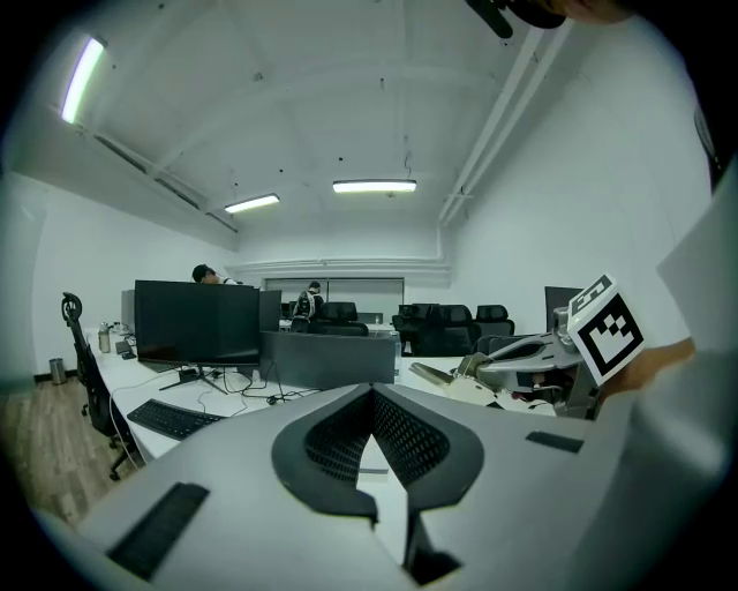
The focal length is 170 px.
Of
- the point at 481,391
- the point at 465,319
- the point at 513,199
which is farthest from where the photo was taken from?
the point at 513,199

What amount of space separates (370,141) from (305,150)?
974 mm

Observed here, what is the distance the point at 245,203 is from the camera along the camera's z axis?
2.33 meters

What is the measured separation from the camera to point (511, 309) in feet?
5.47

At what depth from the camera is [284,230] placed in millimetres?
3658

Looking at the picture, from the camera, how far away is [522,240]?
1431 millimetres

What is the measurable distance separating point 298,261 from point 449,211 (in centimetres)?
298.3

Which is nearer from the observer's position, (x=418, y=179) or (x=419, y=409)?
(x=419, y=409)

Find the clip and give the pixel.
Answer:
[431,373]

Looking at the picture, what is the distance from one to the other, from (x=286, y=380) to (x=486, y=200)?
9.969 feet

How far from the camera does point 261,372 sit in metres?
0.74

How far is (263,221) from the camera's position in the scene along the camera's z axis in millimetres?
3759

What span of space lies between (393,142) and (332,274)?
8.833ft

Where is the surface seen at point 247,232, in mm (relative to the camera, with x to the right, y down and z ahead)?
(-3086, -1712, 3800)

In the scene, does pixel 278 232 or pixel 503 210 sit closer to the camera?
pixel 503 210

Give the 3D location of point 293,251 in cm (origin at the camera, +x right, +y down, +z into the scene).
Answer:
(-164.7, -107.0, 362.7)

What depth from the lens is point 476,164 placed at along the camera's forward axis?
1635 millimetres

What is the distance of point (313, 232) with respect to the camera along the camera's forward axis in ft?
11.73
